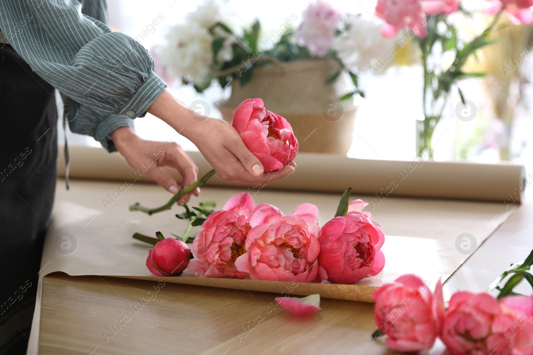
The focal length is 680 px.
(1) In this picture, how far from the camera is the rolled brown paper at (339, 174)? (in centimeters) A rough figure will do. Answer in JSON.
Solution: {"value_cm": 124}
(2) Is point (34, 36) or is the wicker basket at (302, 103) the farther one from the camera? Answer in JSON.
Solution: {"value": "wicker basket at (302, 103)"}
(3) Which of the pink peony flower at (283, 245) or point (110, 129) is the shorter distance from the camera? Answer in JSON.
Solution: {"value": "pink peony flower at (283, 245)"}
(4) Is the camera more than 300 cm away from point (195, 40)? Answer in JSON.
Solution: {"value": false}
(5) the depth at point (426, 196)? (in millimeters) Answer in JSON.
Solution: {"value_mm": 1191}
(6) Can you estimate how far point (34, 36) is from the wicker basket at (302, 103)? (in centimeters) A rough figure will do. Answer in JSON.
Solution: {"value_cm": 83}
